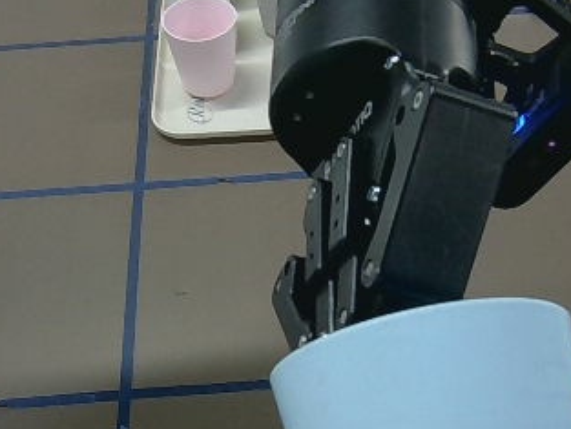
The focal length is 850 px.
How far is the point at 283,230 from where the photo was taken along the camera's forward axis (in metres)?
0.81

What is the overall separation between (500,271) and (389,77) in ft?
1.72

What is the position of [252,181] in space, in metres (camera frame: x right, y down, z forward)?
(-0.033, -0.032, 0.854)

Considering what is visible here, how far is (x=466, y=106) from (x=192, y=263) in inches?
22.78

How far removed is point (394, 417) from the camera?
171 millimetres

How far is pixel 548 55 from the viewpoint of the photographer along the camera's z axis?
1.016 ft

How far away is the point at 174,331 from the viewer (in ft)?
2.42

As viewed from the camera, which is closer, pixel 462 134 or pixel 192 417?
pixel 462 134

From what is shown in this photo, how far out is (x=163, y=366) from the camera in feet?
2.34

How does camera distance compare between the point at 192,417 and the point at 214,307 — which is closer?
the point at 192,417

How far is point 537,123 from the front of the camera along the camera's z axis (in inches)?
12.15

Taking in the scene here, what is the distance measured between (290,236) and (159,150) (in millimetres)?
184

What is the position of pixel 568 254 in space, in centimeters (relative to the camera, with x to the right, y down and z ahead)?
(25.8, 3.6, 77.0)

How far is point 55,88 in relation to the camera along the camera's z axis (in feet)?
3.18

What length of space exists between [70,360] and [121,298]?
7.5cm

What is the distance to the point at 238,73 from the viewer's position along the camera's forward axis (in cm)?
96.2

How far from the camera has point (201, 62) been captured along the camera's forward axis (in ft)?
2.95

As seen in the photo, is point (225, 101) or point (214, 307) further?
point (225, 101)

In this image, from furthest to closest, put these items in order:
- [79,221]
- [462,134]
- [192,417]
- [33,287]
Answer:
1. [79,221]
2. [33,287]
3. [192,417]
4. [462,134]

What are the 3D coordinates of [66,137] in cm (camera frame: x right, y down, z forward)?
(-23.1, -8.0, 91.3)

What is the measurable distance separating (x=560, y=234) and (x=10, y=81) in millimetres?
622

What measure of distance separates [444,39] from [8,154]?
70.8 centimetres

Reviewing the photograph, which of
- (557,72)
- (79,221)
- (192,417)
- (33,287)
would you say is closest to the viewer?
(557,72)
